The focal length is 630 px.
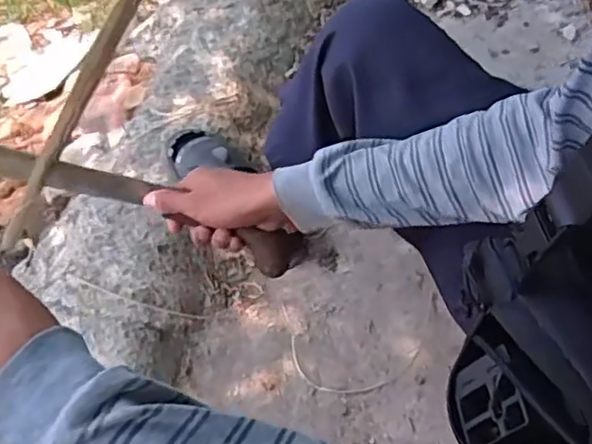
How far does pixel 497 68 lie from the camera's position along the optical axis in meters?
1.354

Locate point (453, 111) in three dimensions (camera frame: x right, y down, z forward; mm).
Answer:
(141, -99, 550)

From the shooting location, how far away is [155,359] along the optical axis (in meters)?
0.943

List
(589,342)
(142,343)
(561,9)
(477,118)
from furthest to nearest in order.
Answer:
(561,9)
(142,343)
(477,118)
(589,342)

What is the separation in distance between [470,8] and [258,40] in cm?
51.8

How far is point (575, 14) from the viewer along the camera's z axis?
1404 millimetres

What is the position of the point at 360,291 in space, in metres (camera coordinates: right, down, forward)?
(0.107, 0.114, 1.032)

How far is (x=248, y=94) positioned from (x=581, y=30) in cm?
76.2

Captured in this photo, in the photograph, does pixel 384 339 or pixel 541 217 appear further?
pixel 384 339

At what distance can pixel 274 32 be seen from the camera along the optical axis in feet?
4.497

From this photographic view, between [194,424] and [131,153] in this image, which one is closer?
[194,424]

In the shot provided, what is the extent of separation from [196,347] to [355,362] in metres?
0.247

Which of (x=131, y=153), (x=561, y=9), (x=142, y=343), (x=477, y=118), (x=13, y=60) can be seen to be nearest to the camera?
(x=477, y=118)

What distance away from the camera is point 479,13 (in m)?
1.442

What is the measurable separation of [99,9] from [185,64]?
1.103m

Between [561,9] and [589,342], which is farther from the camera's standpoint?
[561,9]

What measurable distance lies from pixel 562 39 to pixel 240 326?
957mm

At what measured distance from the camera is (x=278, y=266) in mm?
643

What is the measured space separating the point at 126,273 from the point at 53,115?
1080 mm

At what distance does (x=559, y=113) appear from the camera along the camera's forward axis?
431mm

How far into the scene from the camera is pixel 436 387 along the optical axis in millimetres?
914

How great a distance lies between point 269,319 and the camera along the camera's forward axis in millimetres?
1017

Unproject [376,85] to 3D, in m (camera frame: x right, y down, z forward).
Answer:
(0.075, -0.127, 0.579)
